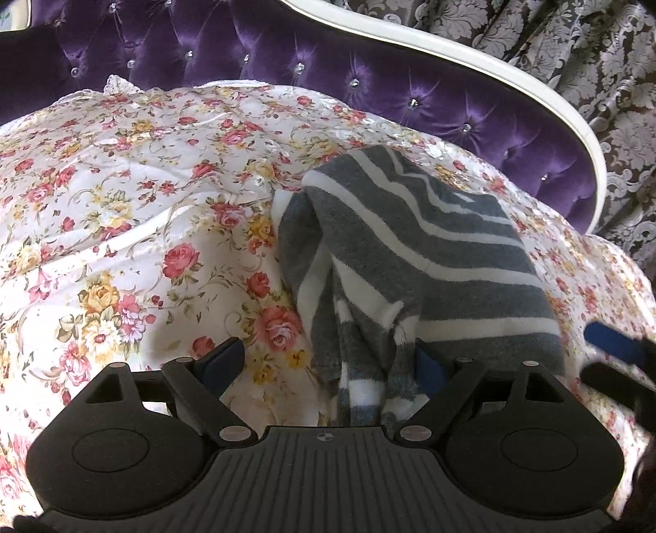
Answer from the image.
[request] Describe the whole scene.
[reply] A grey and white striped knitted garment lies on a bed covered in white fabric with a pattern of red, pink and yellow flowers. Behind it is a tufted purple headboard with a pale frame, and a patterned grey curtain hangs at the upper right. Black gripper parts fill the bottom of the view, with another dark piece with a blue tip at the right edge.
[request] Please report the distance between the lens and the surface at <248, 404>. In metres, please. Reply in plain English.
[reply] In camera coordinates, the surface at <248, 404> has a depth of 0.131 meters.
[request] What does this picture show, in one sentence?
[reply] A black gripper is in front of a grey and white striped knitted garment lying on a flowery bed with a purple headboard.
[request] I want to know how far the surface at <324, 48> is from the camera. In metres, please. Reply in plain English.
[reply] From the lens, the surface at <324, 48> is about 0.373 meters away.
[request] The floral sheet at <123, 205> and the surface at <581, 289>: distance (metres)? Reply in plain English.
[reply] Taking depth into account, the floral sheet at <123, 205> and the surface at <581, 289> are 0.507 meters apart.
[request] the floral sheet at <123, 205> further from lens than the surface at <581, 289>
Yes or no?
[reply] no
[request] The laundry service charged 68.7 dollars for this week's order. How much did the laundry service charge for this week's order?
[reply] 68.7 dollars
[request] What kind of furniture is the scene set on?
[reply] A bed with floral bedding
